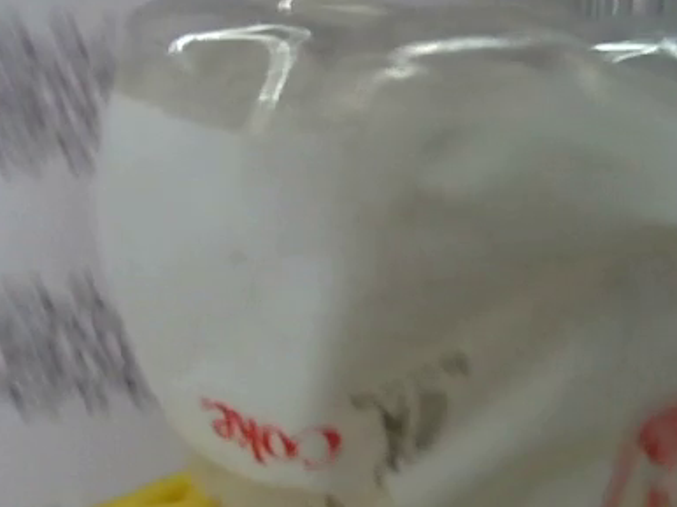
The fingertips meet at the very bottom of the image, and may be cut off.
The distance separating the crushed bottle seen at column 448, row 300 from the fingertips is 46 millimeters.
